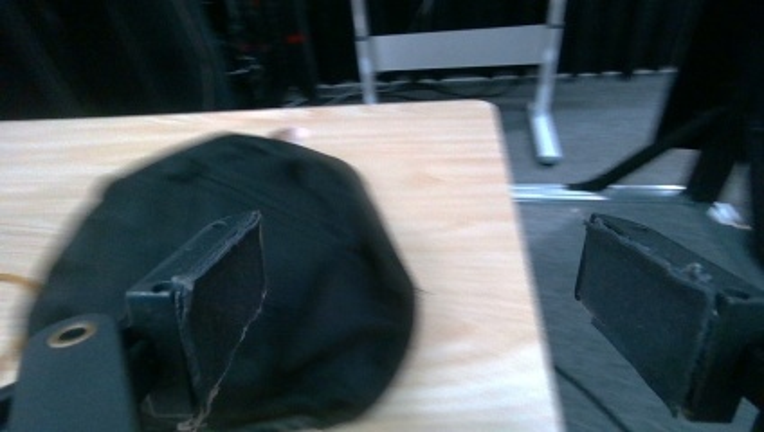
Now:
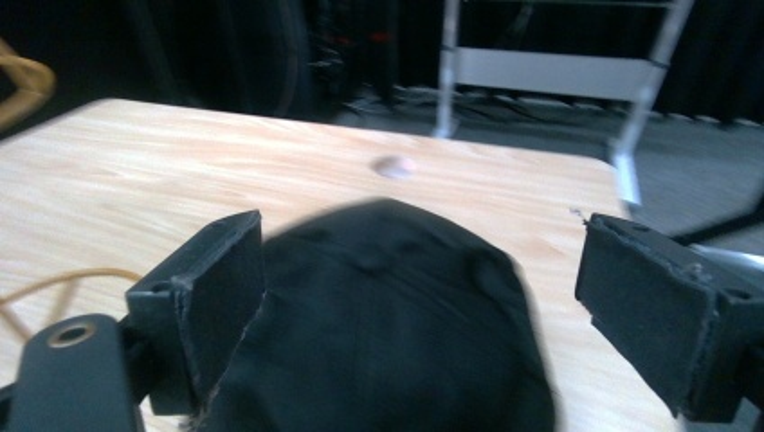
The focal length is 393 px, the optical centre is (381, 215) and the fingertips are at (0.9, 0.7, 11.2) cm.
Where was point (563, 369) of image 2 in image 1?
[433, 272]
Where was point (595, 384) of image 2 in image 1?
[463, 278]
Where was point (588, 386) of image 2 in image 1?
[455, 280]
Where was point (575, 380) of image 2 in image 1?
[443, 278]
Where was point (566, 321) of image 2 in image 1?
[440, 234]
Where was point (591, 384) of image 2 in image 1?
[459, 278]
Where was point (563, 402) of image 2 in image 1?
[423, 297]
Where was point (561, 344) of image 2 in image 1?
[434, 253]
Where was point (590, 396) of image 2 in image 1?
[456, 288]
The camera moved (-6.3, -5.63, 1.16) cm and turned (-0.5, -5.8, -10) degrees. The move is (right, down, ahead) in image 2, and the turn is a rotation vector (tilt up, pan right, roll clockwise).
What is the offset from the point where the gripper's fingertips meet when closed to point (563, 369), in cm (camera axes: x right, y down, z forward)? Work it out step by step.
Match in image 1: (433, 272)
Lens distortion: small
Corrected for the turn = (433, 272) rotated by (0.5, 5.8, 10) degrees = (463, 281)
Disparity in x = 463 - 563 = -100 px
Pixels from centre = 463 - 381 = 82 px
Depth = (focal length × move right - pixels from centre × move ahead) / disparity = (393 × (-6.3) - 82 × 1.16) / (-100) = (-2475.9 - 95.12) / (-100) = -2571.02 / (-100) = 25.7 cm
Right of the camera = (x - centre x) × depth / focal length = (563 - 381) × 25.7 / 393 = 11.9 cm
Down from the camera = (y - centre y) × depth / focal length = (369 - 215) × 25.7 / 393 = 10.1 cm
Offset = (right, down, depth) - fingertips = (11.9, 10.1, 25.7) - (0.9, 0.7, 11.2) = (11.0, 9.4, 14.5) cm
Between the fingers? no
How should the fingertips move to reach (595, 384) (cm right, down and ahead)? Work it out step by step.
Match in image 1: (463, 278)
Lens distortion: small
Corrected for the turn = (463, 278) rotated by (0.5, 5.8, 10) degrees = (493, 293)
Disparity in x = 493 - 595 = -102 px
Pixels from centre = 493 - 381 = 112 px
Depth = (focal length × move right - pixels from centre × move ahead) / disparity = (393 × (-6.3) - 112 × 1.16) / (-102) = (-2475.9 - 129.92) / (-102) = -2605.82 / (-102) = 25.5 cm
Right of the camera ≈ 14.0 cm
Down from the camera ≈ 11.1 cm
Offset = (right, down, depth) - fingertips = (14.0, 11.1, 25.5) - (0.9, 0.7, 11.2) = (13.1, 10.4, 14.3) cm
Between the fingers? no
